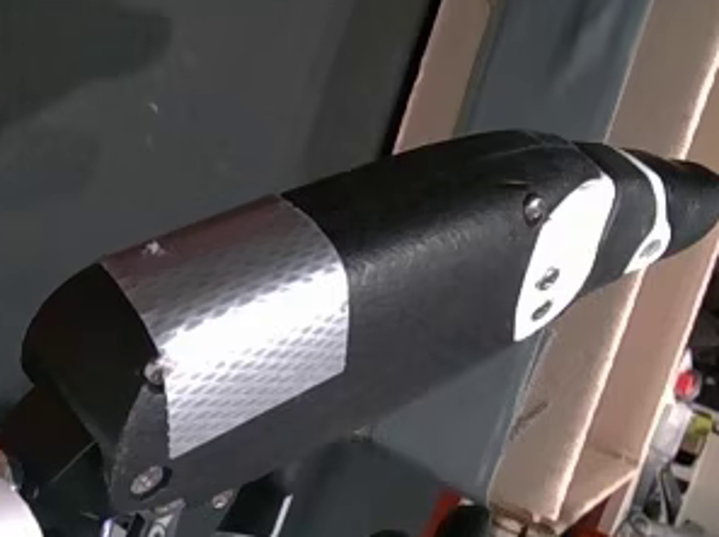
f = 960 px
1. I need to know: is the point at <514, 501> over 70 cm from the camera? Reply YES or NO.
NO
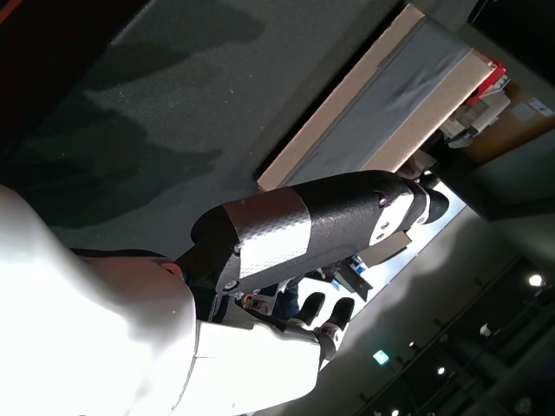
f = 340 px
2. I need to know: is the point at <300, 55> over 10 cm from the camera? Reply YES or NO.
YES
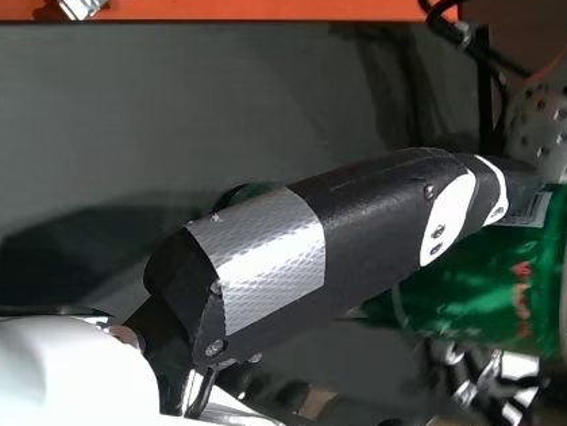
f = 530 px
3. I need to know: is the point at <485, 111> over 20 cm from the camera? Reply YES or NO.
YES
